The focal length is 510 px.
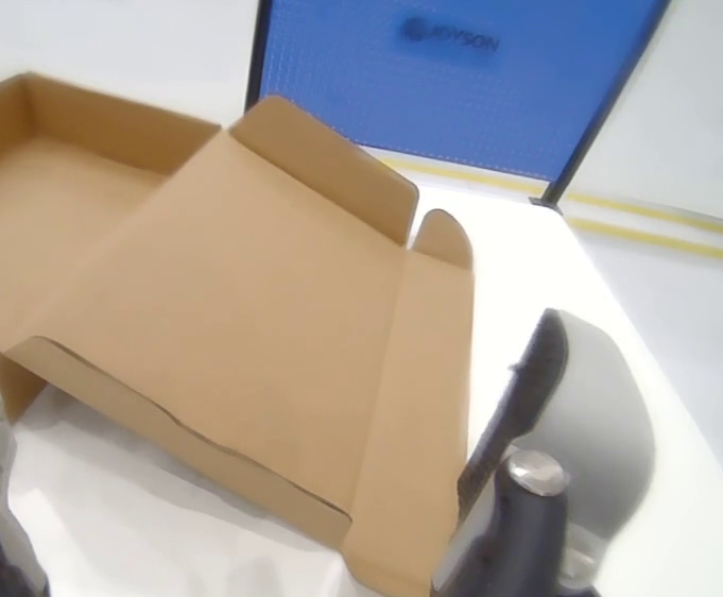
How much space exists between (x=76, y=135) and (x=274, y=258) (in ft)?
0.925

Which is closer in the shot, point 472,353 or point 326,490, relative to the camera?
point 326,490

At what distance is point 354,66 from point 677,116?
5.003 ft

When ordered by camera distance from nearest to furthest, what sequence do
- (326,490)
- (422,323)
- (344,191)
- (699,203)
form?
1. (326,490)
2. (422,323)
3. (344,191)
4. (699,203)

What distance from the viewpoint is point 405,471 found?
1.026 feet

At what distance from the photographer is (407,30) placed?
7.118 ft

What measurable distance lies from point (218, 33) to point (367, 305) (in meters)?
2.077

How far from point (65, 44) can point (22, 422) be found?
7.644ft

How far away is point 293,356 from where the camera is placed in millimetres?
316

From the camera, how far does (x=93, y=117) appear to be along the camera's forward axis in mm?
473

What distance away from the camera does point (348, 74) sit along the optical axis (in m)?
2.248

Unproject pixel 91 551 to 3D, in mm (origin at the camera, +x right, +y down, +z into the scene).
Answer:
(-135, 128, 228)

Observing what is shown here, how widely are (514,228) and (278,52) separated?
6.171ft

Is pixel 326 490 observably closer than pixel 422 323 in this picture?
Yes

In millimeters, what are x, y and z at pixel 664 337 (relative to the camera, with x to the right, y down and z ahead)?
(1185, 160, 2232)

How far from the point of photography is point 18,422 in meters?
0.263

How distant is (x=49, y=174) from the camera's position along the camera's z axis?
17.54 inches

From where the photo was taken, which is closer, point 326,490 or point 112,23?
point 326,490

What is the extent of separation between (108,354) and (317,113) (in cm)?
226.9

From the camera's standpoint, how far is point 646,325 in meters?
2.262

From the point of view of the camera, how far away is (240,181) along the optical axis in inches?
17.13

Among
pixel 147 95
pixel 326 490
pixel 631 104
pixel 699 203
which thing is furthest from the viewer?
pixel 699 203

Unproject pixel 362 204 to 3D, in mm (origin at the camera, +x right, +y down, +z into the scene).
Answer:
(-2, -92, 520)
